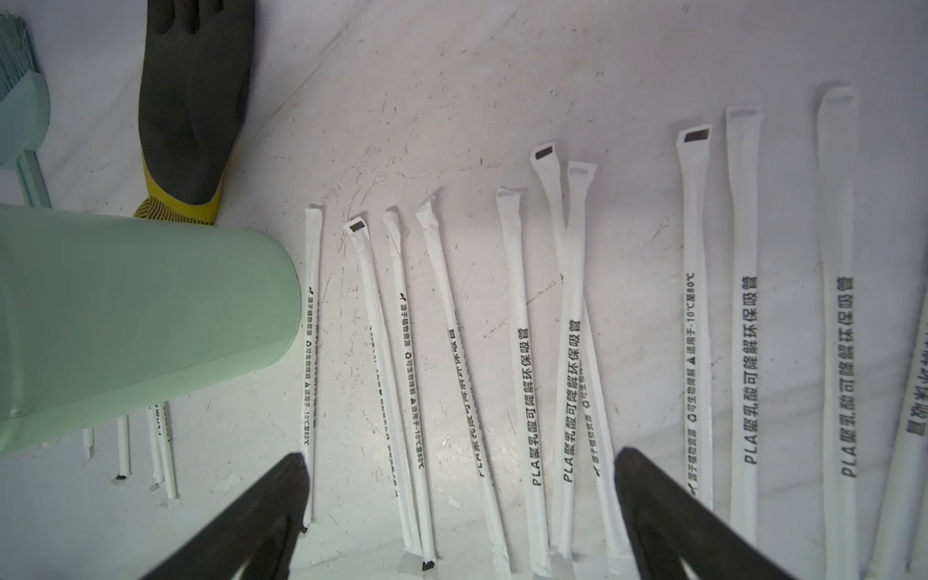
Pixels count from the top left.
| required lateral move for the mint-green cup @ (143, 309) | Left. |
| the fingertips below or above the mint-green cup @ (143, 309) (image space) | Below. |
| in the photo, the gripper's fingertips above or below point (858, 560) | Above. |
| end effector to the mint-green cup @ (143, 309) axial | 6.9 centimeters. |
